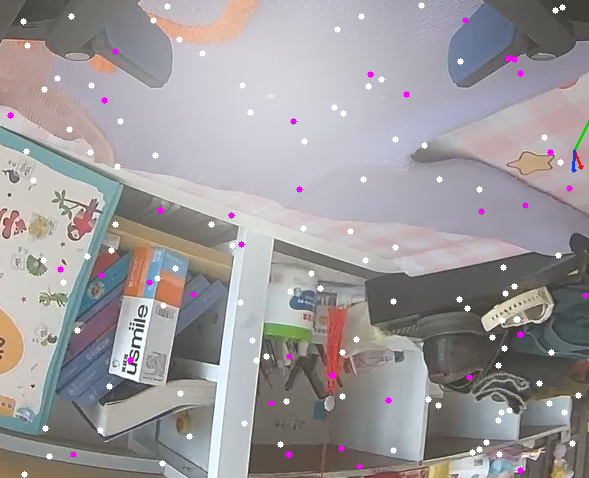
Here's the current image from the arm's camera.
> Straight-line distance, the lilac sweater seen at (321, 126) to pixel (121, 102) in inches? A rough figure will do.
Going straight from the lilac sweater seen at (321, 126) to pixel (121, 102) covers 5 inches.
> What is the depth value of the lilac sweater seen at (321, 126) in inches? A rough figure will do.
From the lens, the lilac sweater seen at (321, 126) is about 10 inches away.
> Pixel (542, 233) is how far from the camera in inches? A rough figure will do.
The distance between the lens and pixel (542, 233) is 16 inches.
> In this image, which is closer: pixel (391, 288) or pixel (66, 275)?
Looking at pixel (391, 288) and pixel (66, 275), what sits nearer the lens is pixel (66, 275).
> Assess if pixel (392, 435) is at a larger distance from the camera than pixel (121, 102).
yes
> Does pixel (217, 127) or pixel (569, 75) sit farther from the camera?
Of pixel (217, 127) and pixel (569, 75), the camera is farther from pixel (217, 127).
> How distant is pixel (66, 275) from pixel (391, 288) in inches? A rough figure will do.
The distance of pixel (391, 288) from pixel (66, 275) is about 17 inches.
